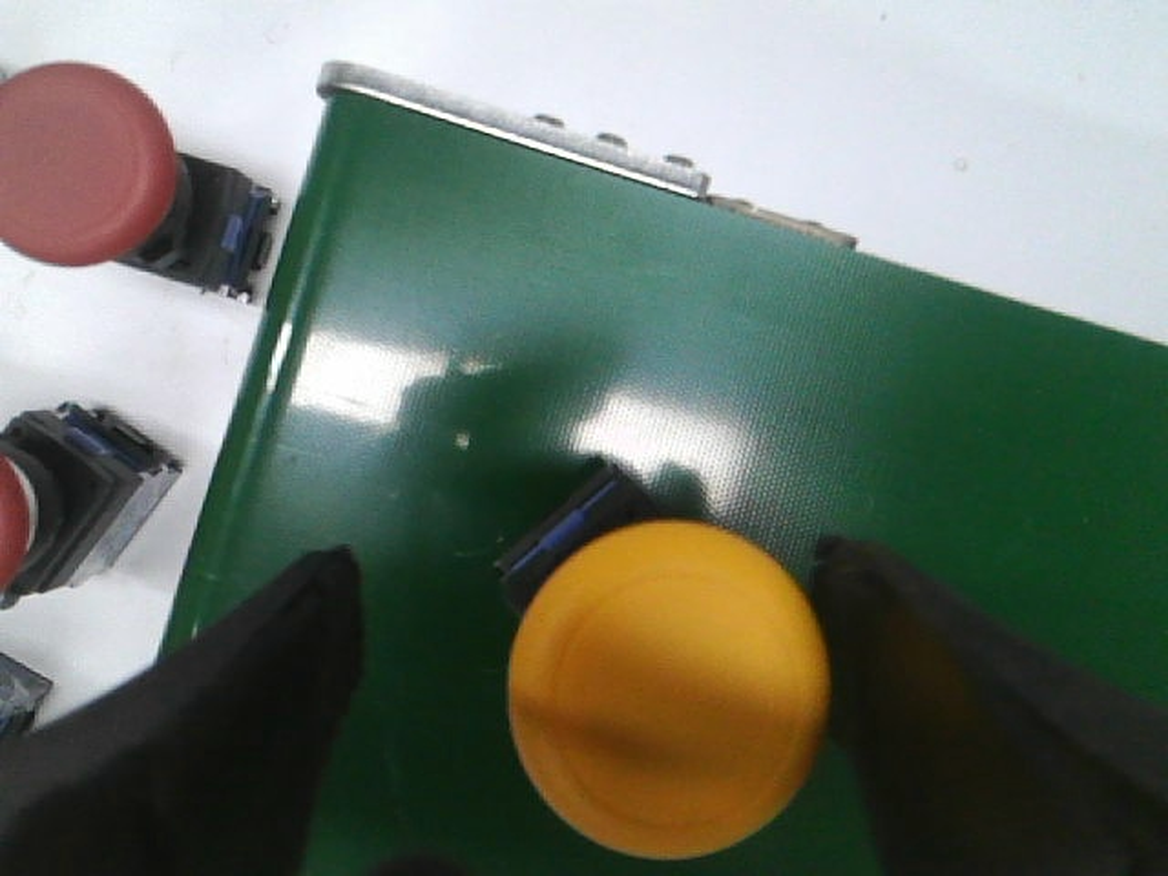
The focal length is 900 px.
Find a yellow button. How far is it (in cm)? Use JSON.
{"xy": [670, 687], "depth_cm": 10.7}
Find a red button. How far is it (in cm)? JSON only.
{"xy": [83, 145], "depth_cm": 16.8}
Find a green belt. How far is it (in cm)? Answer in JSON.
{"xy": [550, 294], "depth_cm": 18.0}
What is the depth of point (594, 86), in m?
0.250
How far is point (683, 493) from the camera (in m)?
0.181
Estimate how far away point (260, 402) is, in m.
0.177
